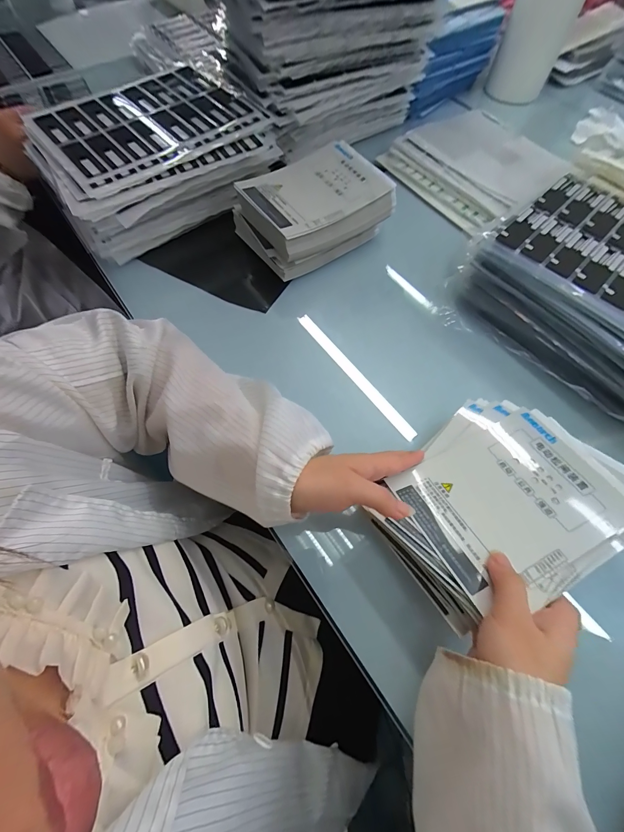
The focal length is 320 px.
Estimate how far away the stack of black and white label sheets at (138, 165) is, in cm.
50.5
